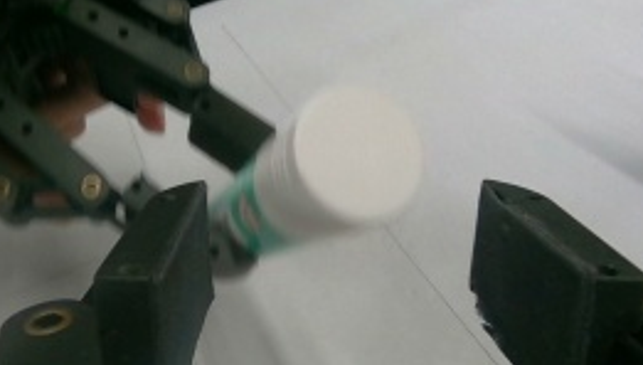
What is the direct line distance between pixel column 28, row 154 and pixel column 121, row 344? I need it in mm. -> My estimate is 89 mm.
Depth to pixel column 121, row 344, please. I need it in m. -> The camera is 0.066 m from pixel column 121, row 344.
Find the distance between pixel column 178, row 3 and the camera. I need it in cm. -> 16.6 cm.
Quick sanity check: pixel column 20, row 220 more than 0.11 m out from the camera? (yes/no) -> Yes
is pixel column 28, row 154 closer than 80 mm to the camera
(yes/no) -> No
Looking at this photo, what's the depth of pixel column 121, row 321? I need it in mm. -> Maybe 66 mm.
